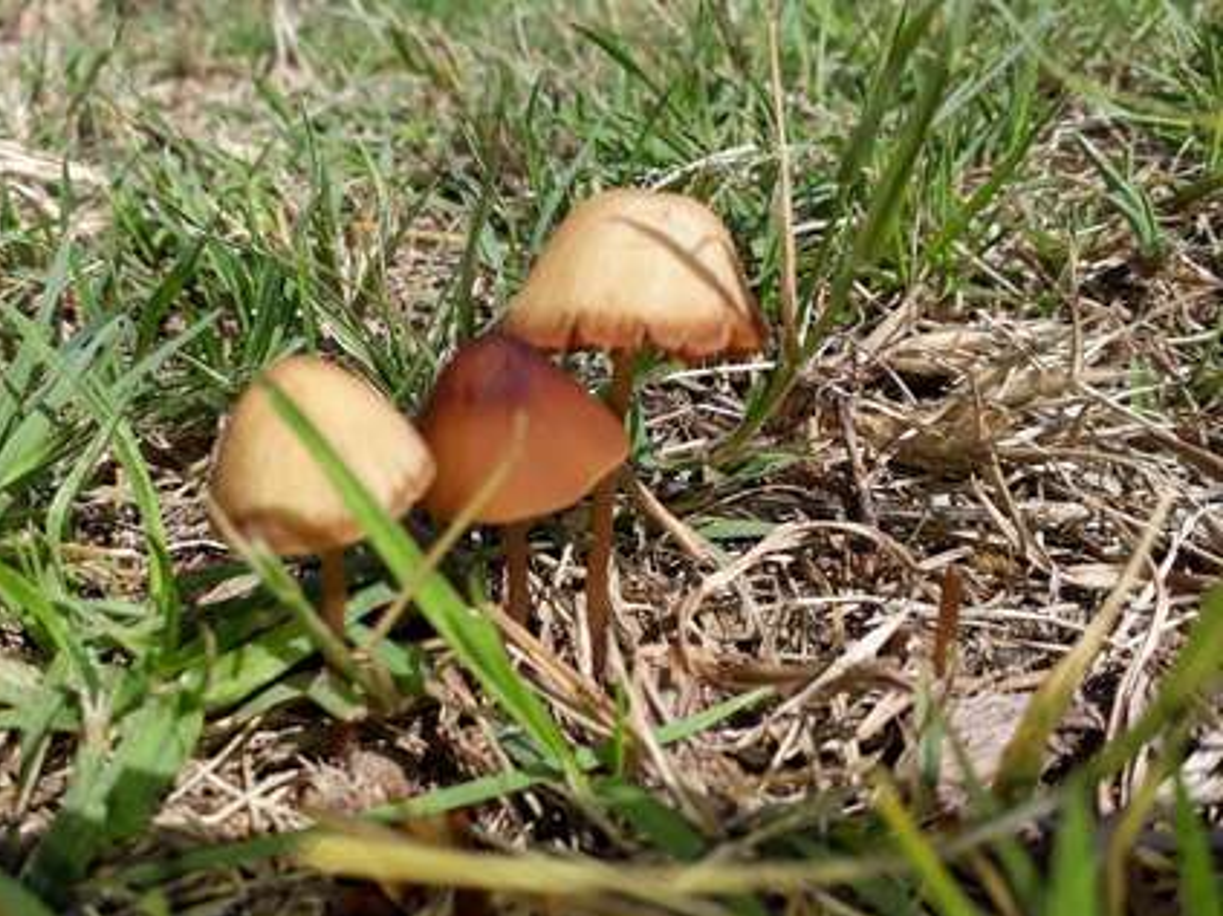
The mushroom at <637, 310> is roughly two centimetres across.
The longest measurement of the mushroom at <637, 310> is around four centimetres.
